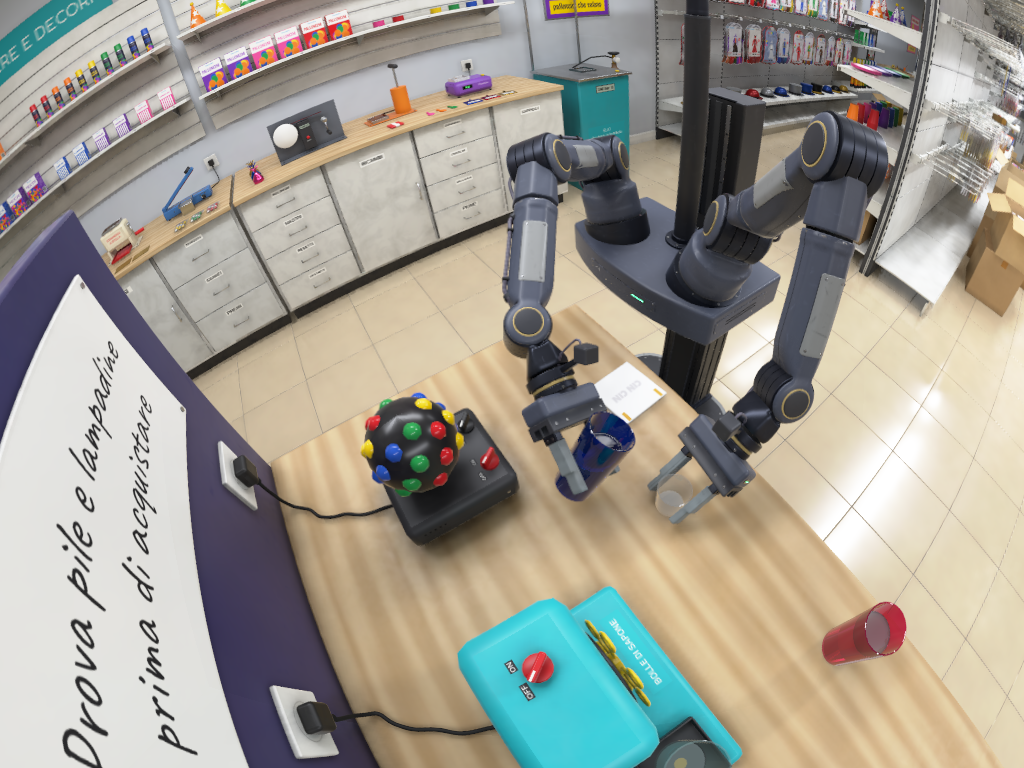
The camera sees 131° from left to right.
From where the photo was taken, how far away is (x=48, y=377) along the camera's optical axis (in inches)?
8.93

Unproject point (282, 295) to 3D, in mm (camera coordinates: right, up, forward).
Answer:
(-1326, 511, 2321)

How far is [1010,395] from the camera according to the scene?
4.700 ft

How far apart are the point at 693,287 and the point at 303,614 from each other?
88.4 cm

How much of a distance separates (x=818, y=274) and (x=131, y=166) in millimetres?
3190

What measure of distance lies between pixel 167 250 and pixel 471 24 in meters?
2.361

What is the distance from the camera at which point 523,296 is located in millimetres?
611

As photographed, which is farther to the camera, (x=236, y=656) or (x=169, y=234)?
(x=169, y=234)

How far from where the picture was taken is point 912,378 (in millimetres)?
1654

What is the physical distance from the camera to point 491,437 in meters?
0.737

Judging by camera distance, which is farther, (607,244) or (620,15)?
(620,15)

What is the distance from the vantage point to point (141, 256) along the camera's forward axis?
167.3cm

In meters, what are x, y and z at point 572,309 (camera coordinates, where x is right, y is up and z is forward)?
(0.126, 0.155, 0.918)

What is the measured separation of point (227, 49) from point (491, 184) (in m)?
1.880

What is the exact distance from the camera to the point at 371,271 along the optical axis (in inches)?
100.50

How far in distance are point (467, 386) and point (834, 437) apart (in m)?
1.642

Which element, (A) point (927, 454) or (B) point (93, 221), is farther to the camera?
(B) point (93, 221)

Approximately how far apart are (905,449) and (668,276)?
161.3cm

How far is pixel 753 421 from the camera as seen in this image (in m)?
0.507

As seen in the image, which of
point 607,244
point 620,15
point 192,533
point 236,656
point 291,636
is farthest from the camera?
point 620,15

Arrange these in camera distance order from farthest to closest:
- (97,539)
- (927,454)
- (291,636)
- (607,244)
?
(927,454), (607,244), (291,636), (97,539)

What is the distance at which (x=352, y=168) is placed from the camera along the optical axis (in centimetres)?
207.0

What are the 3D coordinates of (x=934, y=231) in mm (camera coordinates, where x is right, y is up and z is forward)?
(3325, 1200, 2255)
